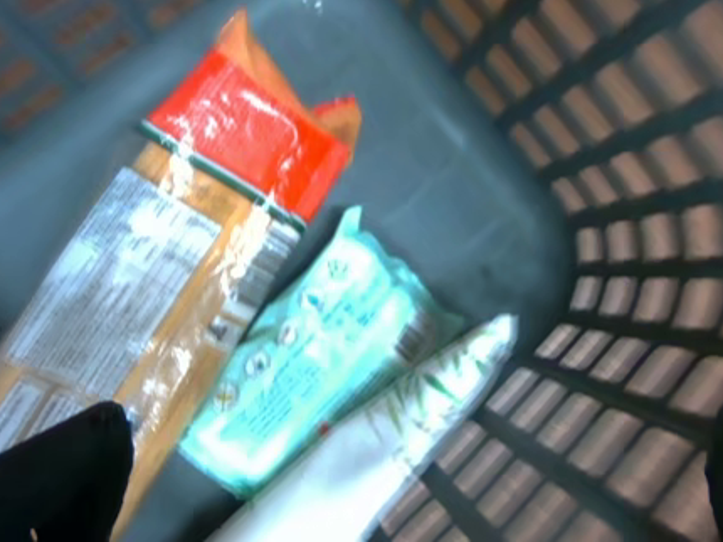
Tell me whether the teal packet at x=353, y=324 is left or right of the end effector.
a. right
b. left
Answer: b
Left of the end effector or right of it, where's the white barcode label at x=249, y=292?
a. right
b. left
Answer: b
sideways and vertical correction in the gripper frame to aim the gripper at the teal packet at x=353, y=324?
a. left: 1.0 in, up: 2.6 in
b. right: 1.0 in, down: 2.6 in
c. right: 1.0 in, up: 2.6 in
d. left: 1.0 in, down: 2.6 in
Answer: d
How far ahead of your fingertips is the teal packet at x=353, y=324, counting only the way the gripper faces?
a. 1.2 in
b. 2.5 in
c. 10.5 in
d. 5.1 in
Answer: d
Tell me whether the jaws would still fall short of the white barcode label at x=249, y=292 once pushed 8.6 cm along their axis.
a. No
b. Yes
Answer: b
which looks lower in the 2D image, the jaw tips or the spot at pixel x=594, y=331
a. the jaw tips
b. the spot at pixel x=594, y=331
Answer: a
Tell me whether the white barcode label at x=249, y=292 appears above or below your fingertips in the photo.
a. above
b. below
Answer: a
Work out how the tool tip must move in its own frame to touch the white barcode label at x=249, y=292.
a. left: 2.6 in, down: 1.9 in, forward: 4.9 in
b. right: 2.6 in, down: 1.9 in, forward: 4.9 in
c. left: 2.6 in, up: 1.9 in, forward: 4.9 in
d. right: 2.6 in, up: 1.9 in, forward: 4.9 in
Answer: a
